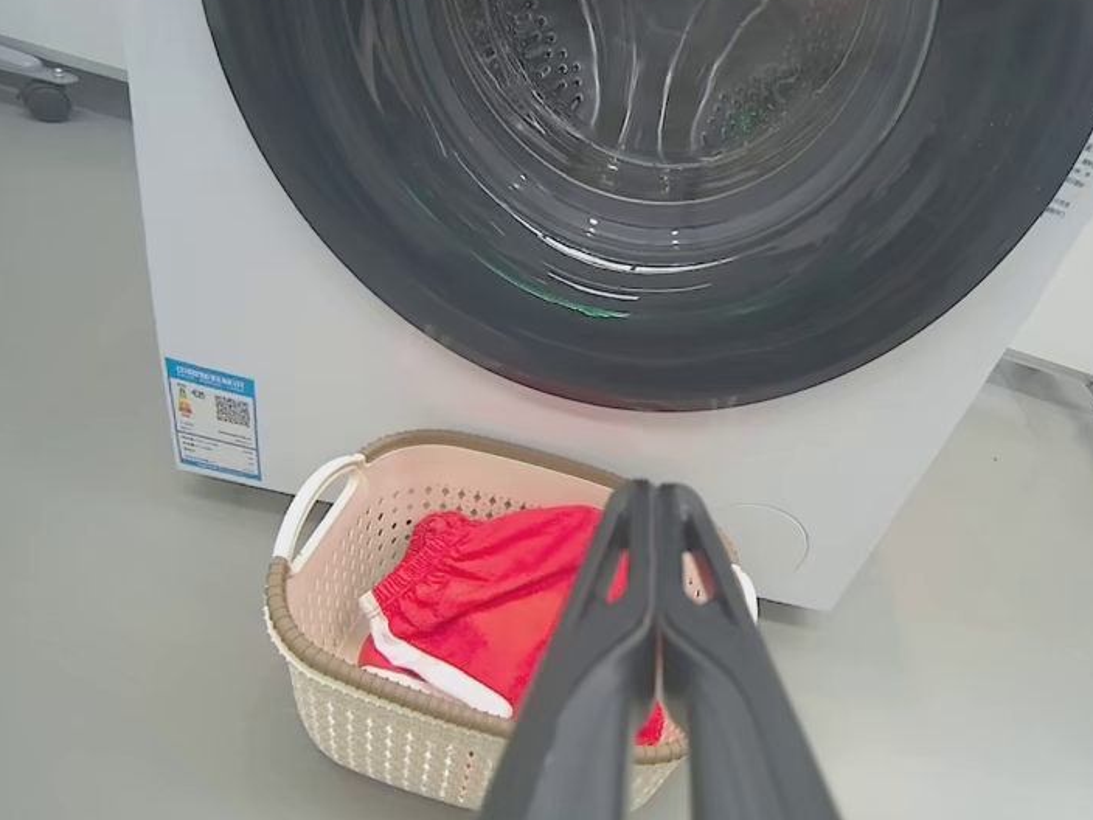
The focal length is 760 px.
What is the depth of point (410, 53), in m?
0.402
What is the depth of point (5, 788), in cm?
40.4
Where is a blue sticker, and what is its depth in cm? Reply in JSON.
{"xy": [211, 396], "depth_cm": 54.0}
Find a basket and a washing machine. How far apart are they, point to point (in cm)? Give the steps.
Basket: at (398, 733), depth ≈ 40.5 cm
Washing machine: at (618, 101), depth ≈ 44.1 cm
Offset across the image ≈ 37.3 cm
Depth offset = 44.1 - 40.5 = 3.6 cm
Distance = sqrt(offset across the image^2 + depth offset^2) = sqrt(37.3^2 + 3.6^2) = 37.5 cm
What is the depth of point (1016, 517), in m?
0.884
